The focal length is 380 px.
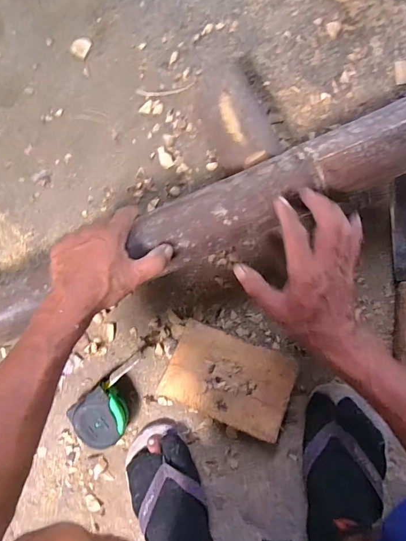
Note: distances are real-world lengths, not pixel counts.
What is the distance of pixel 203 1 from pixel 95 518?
77.1 cm

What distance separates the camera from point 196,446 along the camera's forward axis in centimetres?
55.5

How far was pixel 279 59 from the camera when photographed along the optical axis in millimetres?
546

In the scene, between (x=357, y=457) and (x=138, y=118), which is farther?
(x=138, y=118)

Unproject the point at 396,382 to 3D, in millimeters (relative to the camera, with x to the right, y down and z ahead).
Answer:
(180, 106, 376)

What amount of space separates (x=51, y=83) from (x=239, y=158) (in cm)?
31.5

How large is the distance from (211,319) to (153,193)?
20.4 centimetres

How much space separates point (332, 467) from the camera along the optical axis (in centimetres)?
49.9

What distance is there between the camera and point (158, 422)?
548 mm

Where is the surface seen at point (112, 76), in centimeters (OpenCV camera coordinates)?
(-13.7, -28.8, 55.6)

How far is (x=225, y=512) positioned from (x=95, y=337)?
31.8 cm

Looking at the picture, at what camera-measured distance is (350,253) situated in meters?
0.431

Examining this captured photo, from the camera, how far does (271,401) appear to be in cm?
50.7

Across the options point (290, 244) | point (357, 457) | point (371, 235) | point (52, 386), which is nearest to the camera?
point (52, 386)

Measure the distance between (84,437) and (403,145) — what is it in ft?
1.759

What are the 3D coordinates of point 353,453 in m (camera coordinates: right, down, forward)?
(0.186, 0.231, 0.496)

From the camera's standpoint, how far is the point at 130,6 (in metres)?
0.550

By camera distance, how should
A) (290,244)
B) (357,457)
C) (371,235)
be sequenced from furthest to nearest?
(371,235), (357,457), (290,244)

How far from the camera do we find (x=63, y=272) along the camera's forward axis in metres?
0.401

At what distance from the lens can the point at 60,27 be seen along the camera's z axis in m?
0.554

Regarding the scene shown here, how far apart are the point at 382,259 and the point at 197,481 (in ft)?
1.312

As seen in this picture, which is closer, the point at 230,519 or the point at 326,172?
the point at 326,172
